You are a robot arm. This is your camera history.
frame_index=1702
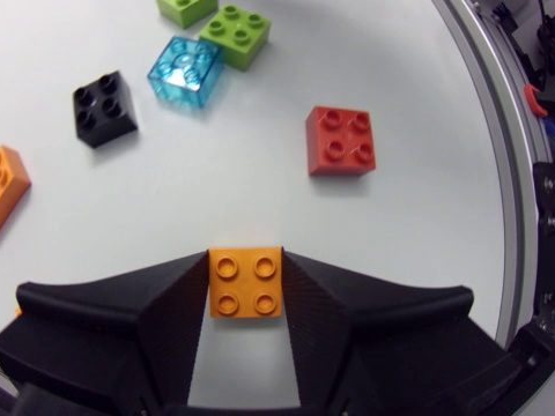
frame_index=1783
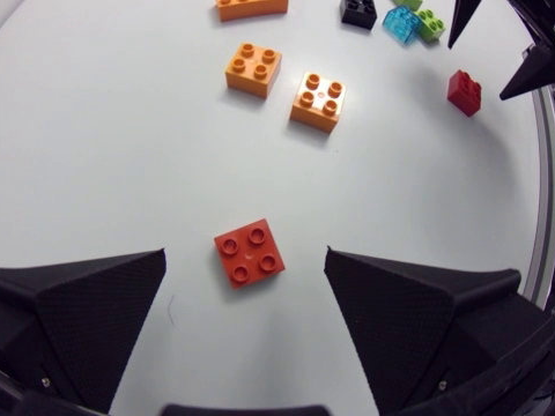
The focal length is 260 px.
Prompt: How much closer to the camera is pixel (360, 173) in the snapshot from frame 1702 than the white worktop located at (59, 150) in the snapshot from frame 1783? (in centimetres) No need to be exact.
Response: 2 centimetres

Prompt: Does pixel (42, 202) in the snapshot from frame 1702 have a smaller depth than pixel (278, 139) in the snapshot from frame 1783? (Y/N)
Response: Y

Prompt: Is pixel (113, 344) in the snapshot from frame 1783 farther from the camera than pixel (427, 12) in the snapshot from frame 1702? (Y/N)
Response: N

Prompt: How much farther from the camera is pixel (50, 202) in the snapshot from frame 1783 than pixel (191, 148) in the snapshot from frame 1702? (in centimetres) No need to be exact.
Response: 2 centimetres

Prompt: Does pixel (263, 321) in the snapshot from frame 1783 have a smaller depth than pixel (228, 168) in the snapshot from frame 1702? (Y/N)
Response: N

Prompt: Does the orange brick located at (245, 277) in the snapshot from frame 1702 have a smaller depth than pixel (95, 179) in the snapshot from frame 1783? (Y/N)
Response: Y

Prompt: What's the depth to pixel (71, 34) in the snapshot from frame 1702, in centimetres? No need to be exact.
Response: 12 centimetres

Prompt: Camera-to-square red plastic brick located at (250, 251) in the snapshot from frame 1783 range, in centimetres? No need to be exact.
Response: 14 centimetres

